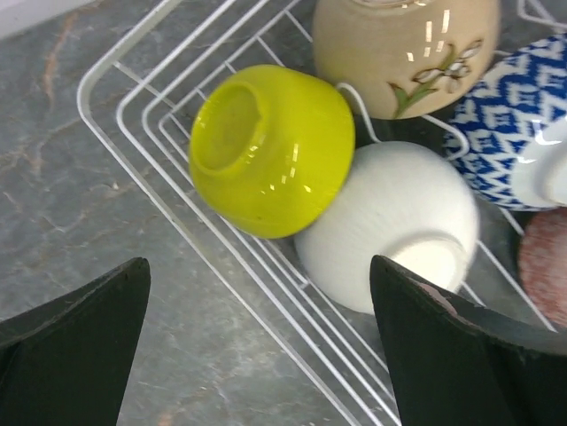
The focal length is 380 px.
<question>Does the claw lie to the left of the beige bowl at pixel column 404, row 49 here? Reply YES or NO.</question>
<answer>YES</answer>
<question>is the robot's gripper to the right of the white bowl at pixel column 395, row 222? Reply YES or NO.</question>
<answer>NO</answer>
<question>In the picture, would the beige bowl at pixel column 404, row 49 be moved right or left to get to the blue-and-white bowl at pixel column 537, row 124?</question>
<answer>right</answer>
